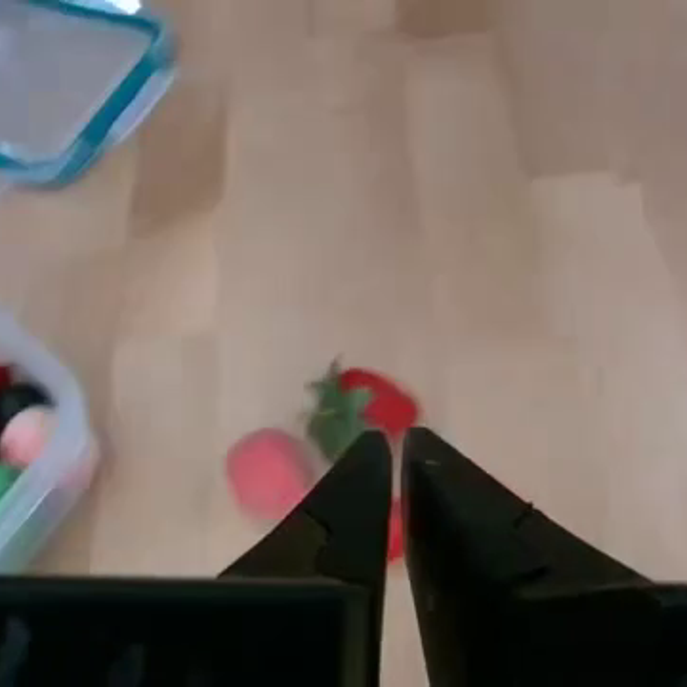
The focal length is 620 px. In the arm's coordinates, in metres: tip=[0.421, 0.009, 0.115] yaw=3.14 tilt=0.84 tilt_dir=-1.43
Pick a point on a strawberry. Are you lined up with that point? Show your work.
Strawberry: pixel (361, 399)
Spot straight below the gripper: (426, 563)
Offset right in the picture ≈ -0.018 m
Offset up in the picture ≈ 0.051 m
Picture right, in the arm's axes = (cos(yaw), sin(yaw)) = (cos(3.14), sin(3.14)) = (-1.000, 0.002)
Picture up, in the arm's axes = (-sin(yaw), cos(yaw)) = (-0.002, -1.000)
Move = offset right × picture right + offset up × picture up = -0.018 × (-1.000, 0.002) + 0.051 × (-0.002, -1.000) = (0.018, -0.051) m
Target = tip + move = (0.421, 0.009) + (0.018, -0.051) = (0.439, -0.042) m
Distance to move = √(0.018² + (-0.051)²) = 0.054 m
Lined up (within 0.02 m)? 0.054 ≥ 0.02, so no
